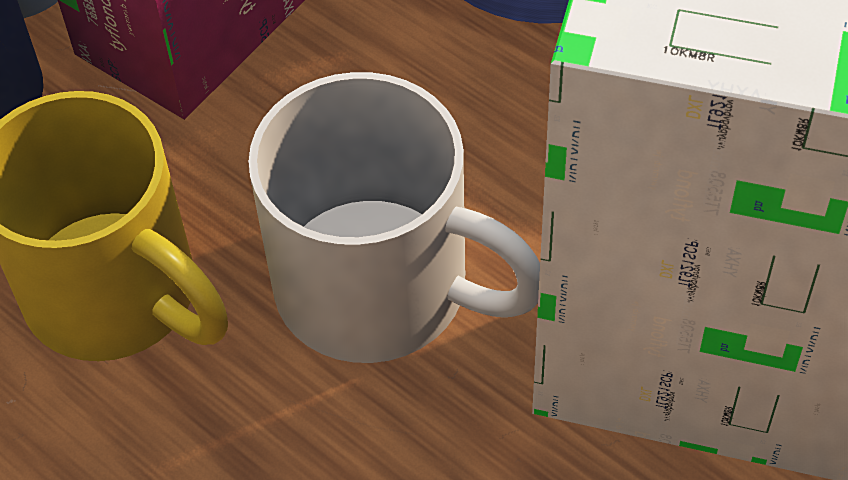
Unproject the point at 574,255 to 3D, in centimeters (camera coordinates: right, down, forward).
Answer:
(4.8, 0.5, 53.0)

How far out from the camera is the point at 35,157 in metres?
0.634

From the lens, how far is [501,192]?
68.3 cm

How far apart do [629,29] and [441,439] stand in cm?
21.5

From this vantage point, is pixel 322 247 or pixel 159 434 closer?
pixel 322 247

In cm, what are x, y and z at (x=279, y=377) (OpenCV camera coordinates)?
(-5.6, 5.3, 63.8)

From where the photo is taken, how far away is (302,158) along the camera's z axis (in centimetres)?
63.9

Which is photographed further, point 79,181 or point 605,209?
point 79,181

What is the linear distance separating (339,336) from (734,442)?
0.151 meters

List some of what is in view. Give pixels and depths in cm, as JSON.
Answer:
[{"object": "mug", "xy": [81, 192], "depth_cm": 66.3}]

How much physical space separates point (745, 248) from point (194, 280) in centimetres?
19.8

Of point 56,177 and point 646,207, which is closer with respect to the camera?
point 646,207

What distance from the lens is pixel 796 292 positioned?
51.4cm

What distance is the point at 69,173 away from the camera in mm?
652

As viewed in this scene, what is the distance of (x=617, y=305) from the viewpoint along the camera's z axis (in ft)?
1.796

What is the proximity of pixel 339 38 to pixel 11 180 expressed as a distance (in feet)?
0.562

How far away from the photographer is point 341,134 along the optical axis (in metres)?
0.640

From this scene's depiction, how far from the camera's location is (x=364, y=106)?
2.056 ft
